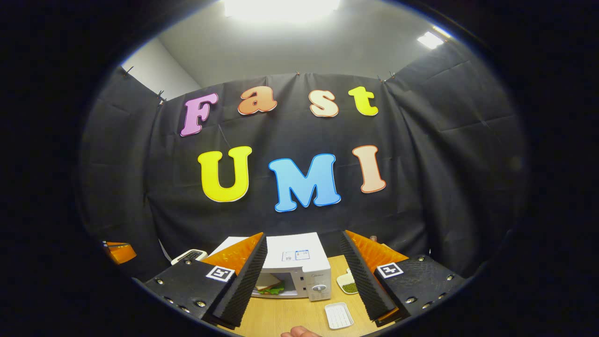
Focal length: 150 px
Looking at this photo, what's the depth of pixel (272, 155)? Its depth is about 75.6 cm.
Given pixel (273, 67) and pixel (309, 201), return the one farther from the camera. The farther one is pixel (273, 67).
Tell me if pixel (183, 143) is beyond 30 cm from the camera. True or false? true
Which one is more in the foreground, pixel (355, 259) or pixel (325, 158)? Pixel (355, 259) is closer.
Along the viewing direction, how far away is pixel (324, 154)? About 79.0 cm from the camera.
